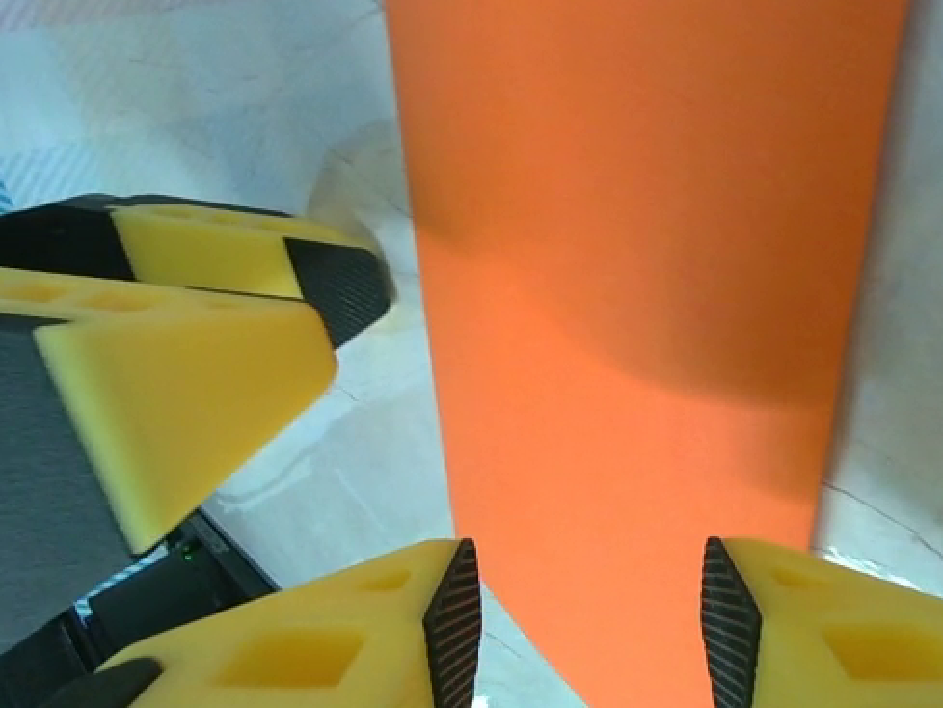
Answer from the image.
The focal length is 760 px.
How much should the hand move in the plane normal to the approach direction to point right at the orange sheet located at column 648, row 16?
Right by 0.7 cm; up by 6.1 cm.
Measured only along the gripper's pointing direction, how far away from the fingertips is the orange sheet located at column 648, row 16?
3.3 cm.
